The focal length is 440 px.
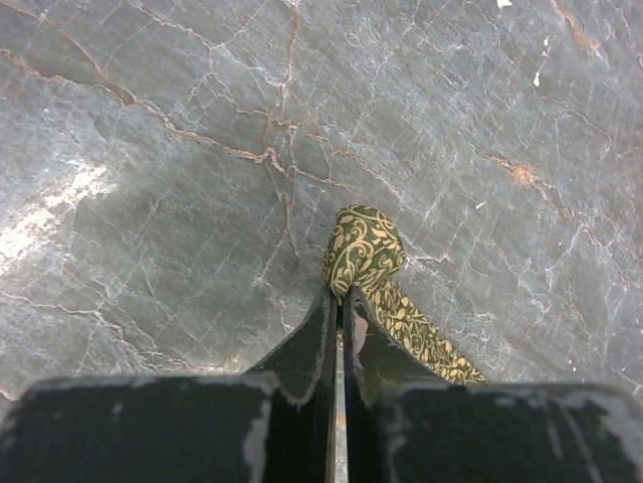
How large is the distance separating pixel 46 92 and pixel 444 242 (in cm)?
18.2

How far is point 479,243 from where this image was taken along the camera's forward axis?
0.771 feet

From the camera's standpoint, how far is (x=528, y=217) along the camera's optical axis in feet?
0.819

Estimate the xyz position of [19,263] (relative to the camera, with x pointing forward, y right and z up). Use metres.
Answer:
(0.153, -0.103, -0.007)

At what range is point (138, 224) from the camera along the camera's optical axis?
16.7cm

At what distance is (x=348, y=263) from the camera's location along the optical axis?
145 millimetres

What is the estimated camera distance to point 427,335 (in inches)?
6.97

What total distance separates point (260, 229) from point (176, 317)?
0.048 meters

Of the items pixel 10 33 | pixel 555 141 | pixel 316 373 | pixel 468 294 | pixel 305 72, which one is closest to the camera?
pixel 316 373

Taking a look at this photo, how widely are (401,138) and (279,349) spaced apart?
0.482 feet

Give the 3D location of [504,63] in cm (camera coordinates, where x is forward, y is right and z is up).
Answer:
(23.6, 10.3, 9.9)

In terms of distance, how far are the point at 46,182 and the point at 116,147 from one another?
0.026m

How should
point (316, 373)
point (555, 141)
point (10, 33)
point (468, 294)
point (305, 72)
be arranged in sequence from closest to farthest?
point (316, 373)
point (10, 33)
point (305, 72)
point (468, 294)
point (555, 141)

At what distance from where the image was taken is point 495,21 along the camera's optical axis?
0.760ft

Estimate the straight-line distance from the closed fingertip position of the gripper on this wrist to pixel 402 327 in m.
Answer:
0.035

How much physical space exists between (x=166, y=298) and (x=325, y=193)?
0.262 ft

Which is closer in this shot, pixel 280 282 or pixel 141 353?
pixel 141 353

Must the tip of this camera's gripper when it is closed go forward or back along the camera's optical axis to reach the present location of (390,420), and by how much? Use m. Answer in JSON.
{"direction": "back", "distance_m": 0.115}

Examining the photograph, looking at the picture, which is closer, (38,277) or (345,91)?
(38,277)

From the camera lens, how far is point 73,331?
0.161 m

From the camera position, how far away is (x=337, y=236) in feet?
0.487

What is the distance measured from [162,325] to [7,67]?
0.102 metres

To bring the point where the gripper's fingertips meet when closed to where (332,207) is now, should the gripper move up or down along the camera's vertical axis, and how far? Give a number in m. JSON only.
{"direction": "up", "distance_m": 0.034}

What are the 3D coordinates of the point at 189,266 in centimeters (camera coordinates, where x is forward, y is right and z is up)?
(17.5, -5.2, -1.0)

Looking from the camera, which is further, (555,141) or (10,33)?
(555,141)

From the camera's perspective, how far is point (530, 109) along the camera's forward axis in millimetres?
246

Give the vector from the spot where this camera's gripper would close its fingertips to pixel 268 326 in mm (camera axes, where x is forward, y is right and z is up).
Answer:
(41, -29, -18)
